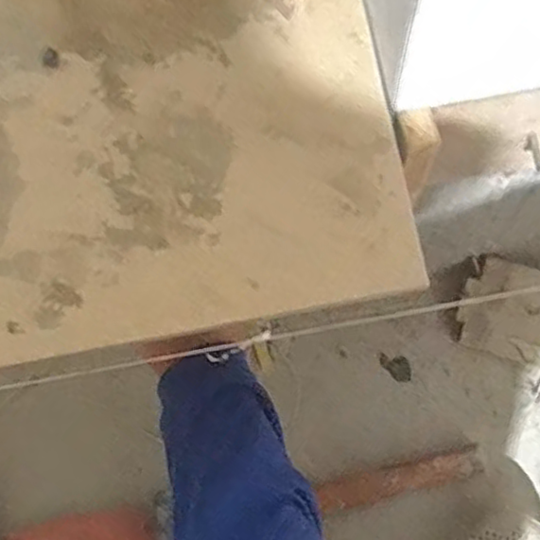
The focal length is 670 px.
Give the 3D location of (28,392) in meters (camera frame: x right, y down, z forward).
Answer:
(-0.256, 0.132, 0.718)

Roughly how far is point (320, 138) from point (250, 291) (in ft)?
0.306

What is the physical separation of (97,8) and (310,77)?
5.00 inches

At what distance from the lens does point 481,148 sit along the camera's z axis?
1.411 feet

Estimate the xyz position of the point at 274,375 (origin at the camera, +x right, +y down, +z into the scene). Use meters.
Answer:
(0.005, 0.113, 0.704)

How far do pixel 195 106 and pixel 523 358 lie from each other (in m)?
0.475

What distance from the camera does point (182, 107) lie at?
385 millimetres

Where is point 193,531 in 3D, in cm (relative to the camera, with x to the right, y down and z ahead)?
(-4.1, 14.1, 35.1)

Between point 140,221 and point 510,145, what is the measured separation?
9.36 inches

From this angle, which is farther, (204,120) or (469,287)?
(469,287)

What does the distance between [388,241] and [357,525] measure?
426 millimetres

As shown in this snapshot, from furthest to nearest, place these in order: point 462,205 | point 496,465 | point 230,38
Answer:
point 496,465, point 462,205, point 230,38

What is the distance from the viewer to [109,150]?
0.381 metres

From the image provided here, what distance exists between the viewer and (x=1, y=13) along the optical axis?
16.02 inches

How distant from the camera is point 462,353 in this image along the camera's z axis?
0.709 meters

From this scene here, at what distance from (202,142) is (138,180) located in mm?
40

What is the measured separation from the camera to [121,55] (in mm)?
396

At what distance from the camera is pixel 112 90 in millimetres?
390

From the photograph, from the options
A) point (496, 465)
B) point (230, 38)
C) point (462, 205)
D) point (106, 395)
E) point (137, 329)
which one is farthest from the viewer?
point (106, 395)

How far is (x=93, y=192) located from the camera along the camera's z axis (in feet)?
1.224

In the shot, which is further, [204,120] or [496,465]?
[496,465]

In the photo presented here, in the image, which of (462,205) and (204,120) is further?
(462,205)

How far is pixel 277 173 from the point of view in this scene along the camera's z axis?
37.1cm
